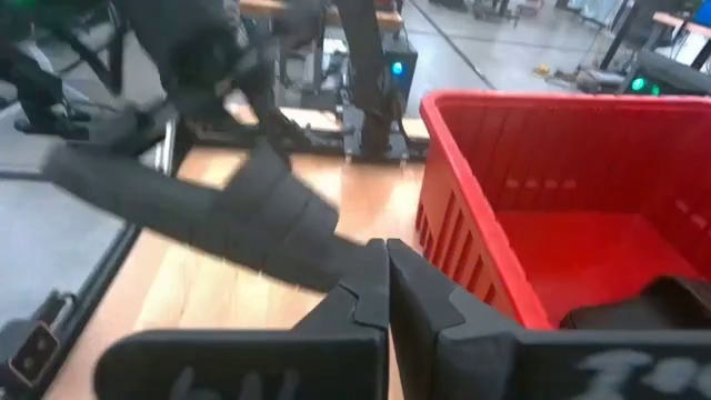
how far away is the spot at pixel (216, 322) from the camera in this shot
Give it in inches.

Approximately 15.8 in.

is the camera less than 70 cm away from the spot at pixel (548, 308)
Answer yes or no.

Yes

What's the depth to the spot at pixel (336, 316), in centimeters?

Estimated at 6.2 cm.

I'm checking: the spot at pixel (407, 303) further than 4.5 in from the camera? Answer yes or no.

No

